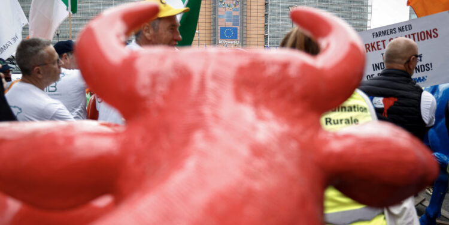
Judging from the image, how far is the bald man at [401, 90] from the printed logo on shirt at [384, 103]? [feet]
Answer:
0.4
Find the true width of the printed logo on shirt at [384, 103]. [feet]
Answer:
0.4
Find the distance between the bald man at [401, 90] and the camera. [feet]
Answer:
11.6
